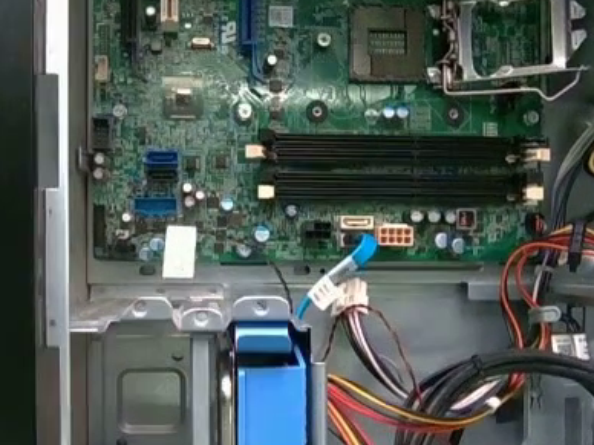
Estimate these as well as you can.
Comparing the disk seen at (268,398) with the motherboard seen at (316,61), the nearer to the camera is the disk.
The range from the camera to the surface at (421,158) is 13.0 in.
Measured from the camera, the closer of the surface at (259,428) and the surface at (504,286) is the surface at (259,428).
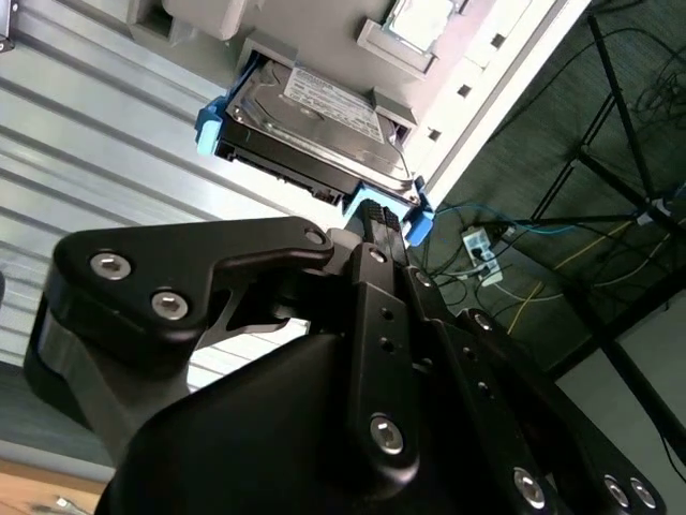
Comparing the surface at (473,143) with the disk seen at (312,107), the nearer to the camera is the disk seen at (312,107).
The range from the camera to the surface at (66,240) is 2.9 in.
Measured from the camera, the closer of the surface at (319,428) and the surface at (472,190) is the surface at (319,428).
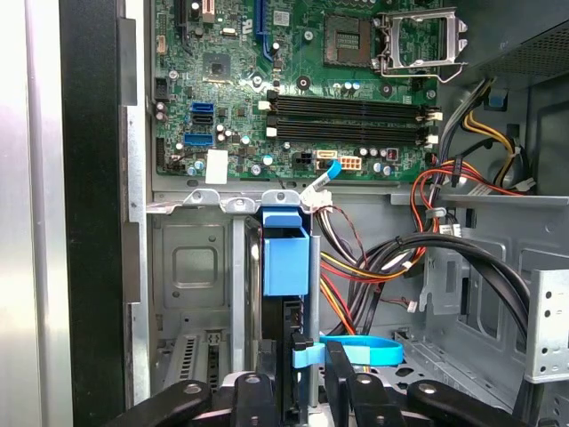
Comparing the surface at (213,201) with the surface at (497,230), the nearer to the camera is the surface at (213,201).
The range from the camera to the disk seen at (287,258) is 6.3 in.
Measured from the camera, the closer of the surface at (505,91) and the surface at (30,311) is the surface at (30,311).
